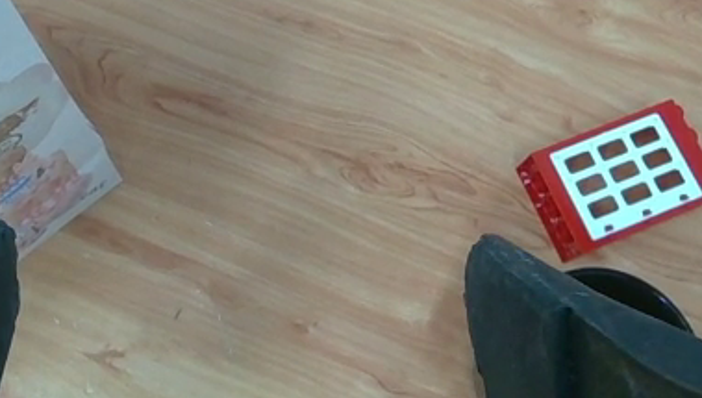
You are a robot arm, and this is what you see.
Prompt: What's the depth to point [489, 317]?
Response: 13.4 cm

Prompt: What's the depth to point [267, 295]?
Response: 46.7 cm

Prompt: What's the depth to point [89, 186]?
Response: 44.2 cm

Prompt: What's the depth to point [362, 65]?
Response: 51.0 cm

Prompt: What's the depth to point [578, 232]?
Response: 46.3 cm

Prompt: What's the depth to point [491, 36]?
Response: 52.5 cm

